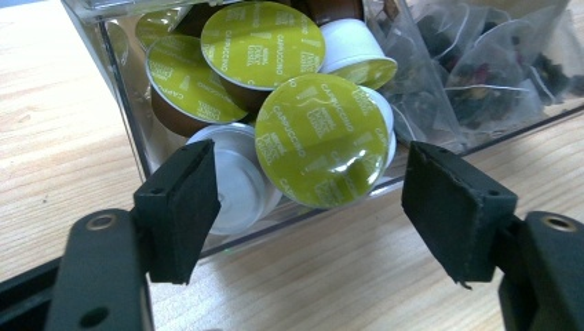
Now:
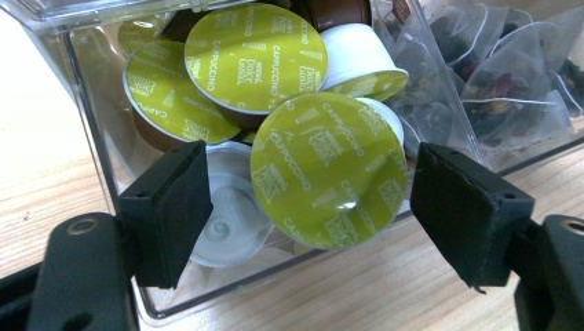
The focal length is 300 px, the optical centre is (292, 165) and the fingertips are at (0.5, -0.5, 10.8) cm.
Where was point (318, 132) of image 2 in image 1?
[315, 108]
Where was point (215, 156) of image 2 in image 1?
[224, 134]
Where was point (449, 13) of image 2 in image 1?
[434, 12]
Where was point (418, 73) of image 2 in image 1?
[406, 64]
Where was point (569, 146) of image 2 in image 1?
[539, 125]
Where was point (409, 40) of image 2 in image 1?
[398, 35]
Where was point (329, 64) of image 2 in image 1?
[327, 52]
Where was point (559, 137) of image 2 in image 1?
[533, 121]
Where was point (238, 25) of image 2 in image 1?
[247, 19]
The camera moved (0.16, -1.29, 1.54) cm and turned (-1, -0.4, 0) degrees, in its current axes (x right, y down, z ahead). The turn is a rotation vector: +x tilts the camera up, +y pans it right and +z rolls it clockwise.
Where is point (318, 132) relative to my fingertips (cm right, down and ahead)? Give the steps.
Same point in image 1: (315, 108)
Lens distortion: small
With the camera's turn undone = (315, 108) rotated by (1, 0.4, 0) degrees = (317, 103)
Disparity in y = 103 - 132 = -29 px
Pixels from centre = 103 - 165 = -62 px
Depth = (focal length * move down - pixels from centre * move ahead) / disparity = (300 * (-1.29) - (-62) * 1.54) / (-29) = (-387 - (-95.48)) / (-29) = -291.52 / (-29) = 10.1 cm
Right of the camera = (x - centre x) * depth / focal length = (318 - 292) * 10.1 / 300 = 0.9 cm
Down from the camera = (y - centre y) * depth / focal length = (132 - 165) * 10.1 / 300 = -1.1 cm
Offset = (right, down, depth) - fingertips = (0.9, -1.1, 10.1) - (0.5, -0.5, 10.8) = (0.4, -0.6, -0.7) cm
Is that point where the fingertips would close? yes
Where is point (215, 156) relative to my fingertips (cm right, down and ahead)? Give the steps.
Same point in image 1: (224, 134)
Lens distortion: small
With the camera's turn undone = (224, 134) rotated by (1, 0.4, 0) degrees = (226, 129)
Disparity in y = 129 - 156 = -27 px
Pixels from centre = 129 - 165 = -36 px
Depth = (focal length * move down - pixels from centre * move ahead) / disparity = (300 * (-1.29) - (-36) * 1.54) / (-27) = (-387 - (-55.44)) / (-27) = -331.56 / (-27) = 12.3 cm
Right of the camera = (x - centre x) * depth / focal length = (215 - 292) * 12.3 / 300 = -3.2 cm
Down from the camera = (y - centre y) * depth / focal length = (156 - 165) * 12.3 / 300 = -0.4 cm
Offset = (right, down, depth) - fingertips = (-3.2, -0.4, 12.3) - (0.5, -0.5, 10.8) = (-3.7, 0.1, 1.5) cm
Is that point where the fingertips would close? maybe
